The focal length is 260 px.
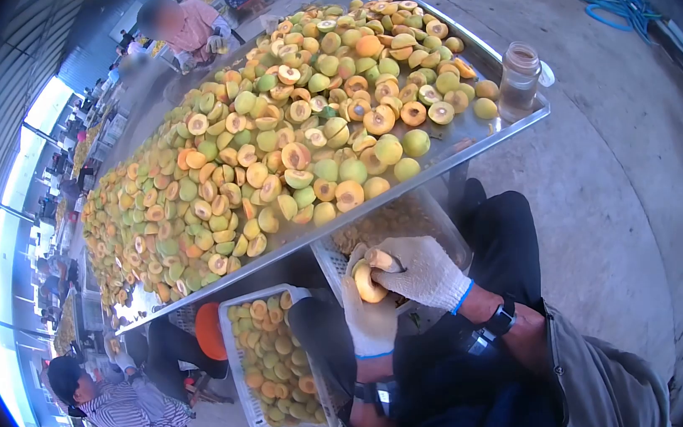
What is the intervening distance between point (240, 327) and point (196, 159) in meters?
0.606

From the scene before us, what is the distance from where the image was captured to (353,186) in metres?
0.572

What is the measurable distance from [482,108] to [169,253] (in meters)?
0.985

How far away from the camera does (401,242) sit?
34.1 centimetres

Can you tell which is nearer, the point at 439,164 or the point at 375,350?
the point at 375,350

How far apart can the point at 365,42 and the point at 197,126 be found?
0.552m

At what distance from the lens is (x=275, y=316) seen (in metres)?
0.779

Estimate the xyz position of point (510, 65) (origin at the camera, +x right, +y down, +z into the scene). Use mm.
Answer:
(331, -293, 366)

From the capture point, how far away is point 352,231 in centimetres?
97.1

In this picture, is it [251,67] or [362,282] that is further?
[251,67]

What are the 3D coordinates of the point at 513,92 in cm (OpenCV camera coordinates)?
(37.3, -26.4, 42.5)

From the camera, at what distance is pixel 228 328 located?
824 mm

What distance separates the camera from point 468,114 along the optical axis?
1.840 feet

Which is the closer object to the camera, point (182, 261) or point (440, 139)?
point (440, 139)

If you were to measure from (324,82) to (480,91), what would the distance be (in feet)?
1.412

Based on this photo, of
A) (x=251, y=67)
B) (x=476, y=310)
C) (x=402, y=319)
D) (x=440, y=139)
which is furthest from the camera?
(x=402, y=319)

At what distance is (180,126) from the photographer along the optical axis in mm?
664

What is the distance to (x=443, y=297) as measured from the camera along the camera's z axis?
1.015 feet

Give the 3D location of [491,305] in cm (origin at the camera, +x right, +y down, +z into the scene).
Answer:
(20.3, 12.6, 29.4)

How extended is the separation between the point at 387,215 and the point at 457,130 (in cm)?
43.3

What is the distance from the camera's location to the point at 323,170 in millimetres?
600

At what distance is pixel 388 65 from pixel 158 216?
85.9 centimetres

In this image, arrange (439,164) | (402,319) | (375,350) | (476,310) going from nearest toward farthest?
1. (476,310)
2. (375,350)
3. (439,164)
4. (402,319)
